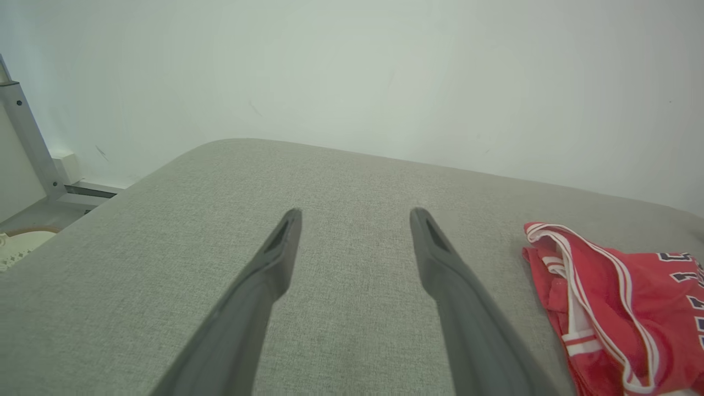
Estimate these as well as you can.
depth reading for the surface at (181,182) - 13.5 in.
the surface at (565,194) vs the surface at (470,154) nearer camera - The surface at (565,194).
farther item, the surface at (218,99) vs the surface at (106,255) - The surface at (218,99).
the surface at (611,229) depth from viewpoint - 14.1 in.
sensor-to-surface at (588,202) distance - 17.0 in.
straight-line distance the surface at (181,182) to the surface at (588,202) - 24.4 in.
